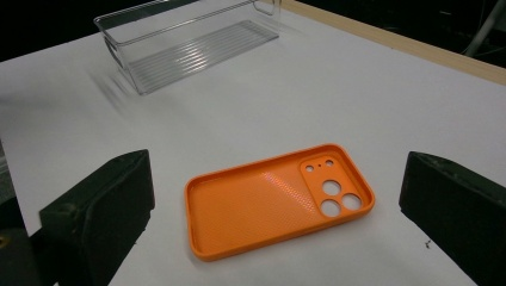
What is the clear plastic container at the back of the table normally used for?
It is used for storing and organizing small items.
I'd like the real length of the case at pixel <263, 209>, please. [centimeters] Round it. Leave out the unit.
16
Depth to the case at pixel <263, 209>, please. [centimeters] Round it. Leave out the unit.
22
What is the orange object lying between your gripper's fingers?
A phone case
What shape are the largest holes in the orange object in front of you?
Round
